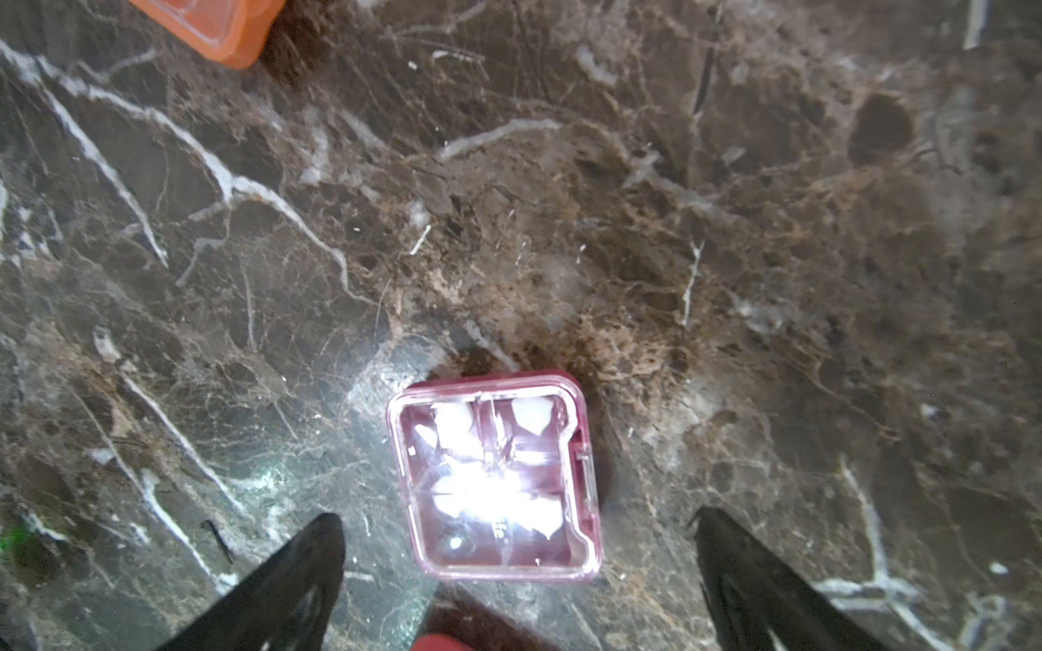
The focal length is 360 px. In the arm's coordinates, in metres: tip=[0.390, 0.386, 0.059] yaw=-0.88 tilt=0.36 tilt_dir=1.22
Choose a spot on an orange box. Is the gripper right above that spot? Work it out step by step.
Orange box: at (222, 28)
Going straight down, the gripper lands at: (540, 462)
Gap right in the picture: about -0.101 m
Gap up in the picture: about 0.133 m
Picture right, in the arm's axes = (cos(yaw), sin(yaw)) = (cos(-0.88), sin(-0.88)) = (0.637, -0.771)
Picture up, in the arm's axes = (-sin(yaw), cos(yaw)) = (0.771, 0.637)
Move = gap right * picture right + gap up * picture up = -0.101 * (0.637, -0.771) + 0.133 * (0.771, 0.637) = (0.038, 0.163) m
Goal = tip + move = (0.390, 0.386) + (0.038, 0.163) = (0.428, 0.549) m
Distance to move = sqrt(0.038^2 + 0.163^2) = 0.167 m
Lined up (within 0.02 m)? 0.167 >= 0.02, so no
